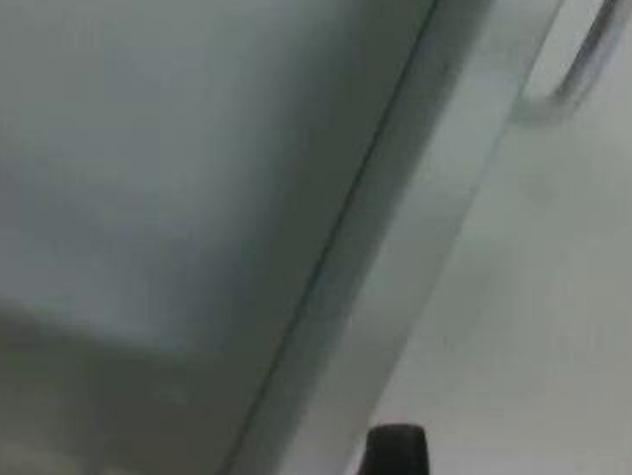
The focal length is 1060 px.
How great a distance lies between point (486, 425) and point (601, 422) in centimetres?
2.9

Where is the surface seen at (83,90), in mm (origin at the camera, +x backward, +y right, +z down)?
(-240, -52, -33)

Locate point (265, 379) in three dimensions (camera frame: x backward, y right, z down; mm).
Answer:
(-254, -12, 34)

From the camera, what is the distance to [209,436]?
256mm

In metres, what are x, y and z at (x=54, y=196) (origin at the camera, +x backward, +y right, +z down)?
(-0.244, -0.059, -0.010)

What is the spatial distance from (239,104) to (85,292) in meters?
0.057

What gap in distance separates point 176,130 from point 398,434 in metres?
0.142

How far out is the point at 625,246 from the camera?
25.4 centimetres

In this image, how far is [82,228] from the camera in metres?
0.246

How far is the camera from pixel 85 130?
242 mm

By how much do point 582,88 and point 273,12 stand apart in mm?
74

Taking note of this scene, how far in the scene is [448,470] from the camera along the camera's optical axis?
0.864ft

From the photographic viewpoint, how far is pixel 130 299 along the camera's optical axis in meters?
0.250

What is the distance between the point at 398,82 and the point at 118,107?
0.064 metres

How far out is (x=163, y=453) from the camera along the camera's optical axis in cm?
25.7

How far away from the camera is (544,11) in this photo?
193 mm

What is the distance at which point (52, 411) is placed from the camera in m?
0.254

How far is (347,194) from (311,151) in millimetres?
13
